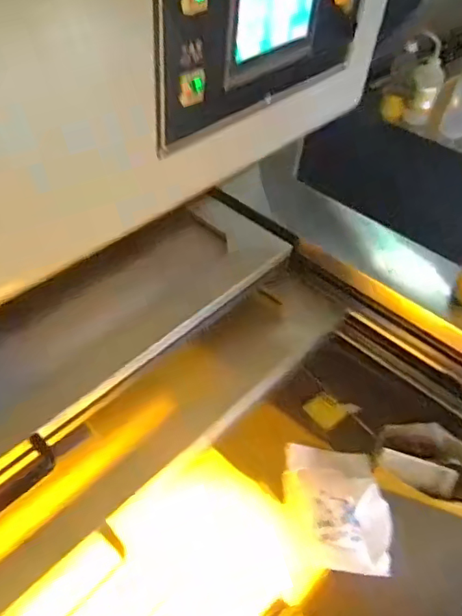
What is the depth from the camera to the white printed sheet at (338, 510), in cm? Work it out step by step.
Opposite edges: (336, 451), (336, 571)
Physical span across the line of sight ≈ 21.6 cm
Span in pixels = 571 - 451 = 120 px
Focal length ≈ 500 px
Depth = focal length · physical span / span in pixels = 500 · 21.6 / 120 = 90.0 cm
